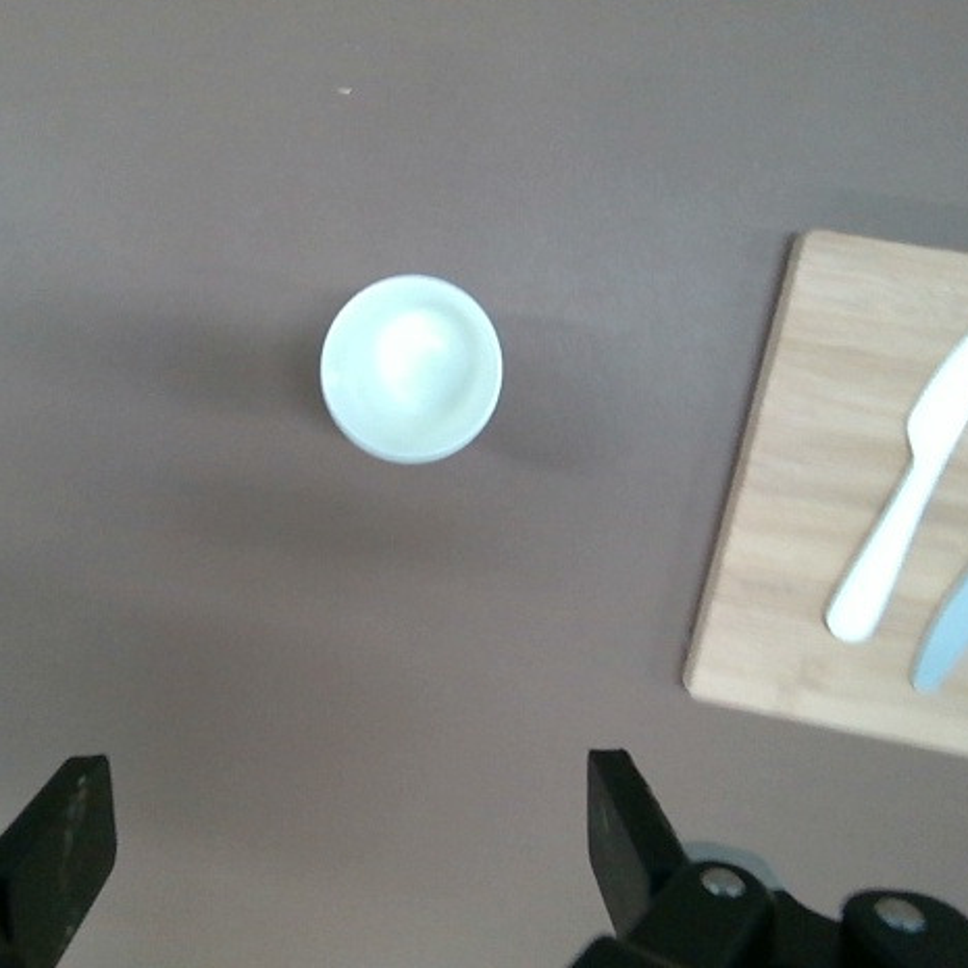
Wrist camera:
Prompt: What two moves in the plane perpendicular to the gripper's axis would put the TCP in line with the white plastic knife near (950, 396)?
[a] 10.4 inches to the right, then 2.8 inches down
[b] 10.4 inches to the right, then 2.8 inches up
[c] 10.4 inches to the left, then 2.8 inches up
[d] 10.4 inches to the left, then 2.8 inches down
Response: b

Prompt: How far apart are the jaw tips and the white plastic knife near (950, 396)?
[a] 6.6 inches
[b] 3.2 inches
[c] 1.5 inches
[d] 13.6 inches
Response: d

